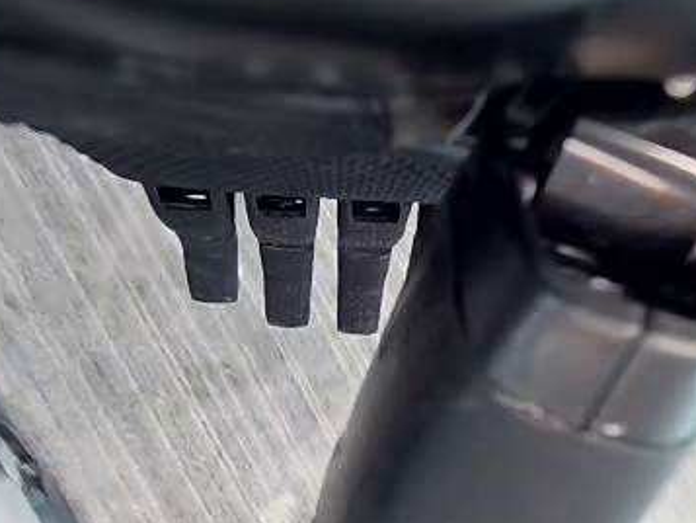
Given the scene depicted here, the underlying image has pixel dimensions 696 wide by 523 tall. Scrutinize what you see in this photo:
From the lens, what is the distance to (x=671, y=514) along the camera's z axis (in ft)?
2.410

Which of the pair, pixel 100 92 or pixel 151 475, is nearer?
pixel 100 92

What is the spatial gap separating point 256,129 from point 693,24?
0.140 ft

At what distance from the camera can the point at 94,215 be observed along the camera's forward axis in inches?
24.17

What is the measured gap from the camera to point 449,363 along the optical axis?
0.059m

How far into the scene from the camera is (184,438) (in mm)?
580

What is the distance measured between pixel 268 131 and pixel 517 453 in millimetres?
44

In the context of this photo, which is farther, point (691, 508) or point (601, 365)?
point (691, 508)

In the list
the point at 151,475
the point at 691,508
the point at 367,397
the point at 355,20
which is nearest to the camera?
the point at 355,20

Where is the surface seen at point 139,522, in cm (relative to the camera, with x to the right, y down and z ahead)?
(-19.8, 24.7, 54.6)

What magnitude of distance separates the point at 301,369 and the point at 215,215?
1.723 feet

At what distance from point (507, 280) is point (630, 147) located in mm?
16

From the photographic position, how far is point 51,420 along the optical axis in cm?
54.7

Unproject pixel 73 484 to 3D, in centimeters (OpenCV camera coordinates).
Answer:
(-25.4, 20.6, 53.8)

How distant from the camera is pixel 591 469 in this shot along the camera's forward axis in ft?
0.191

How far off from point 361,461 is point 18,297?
23.08 inches

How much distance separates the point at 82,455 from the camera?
54.7 centimetres

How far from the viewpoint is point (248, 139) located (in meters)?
0.072

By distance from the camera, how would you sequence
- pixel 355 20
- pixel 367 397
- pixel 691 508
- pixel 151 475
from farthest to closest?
pixel 691 508
pixel 151 475
pixel 367 397
pixel 355 20

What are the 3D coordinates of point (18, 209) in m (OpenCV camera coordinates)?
(-0.314, -0.047, 0.592)

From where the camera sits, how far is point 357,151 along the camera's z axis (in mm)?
74

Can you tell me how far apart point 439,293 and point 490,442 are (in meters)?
0.016
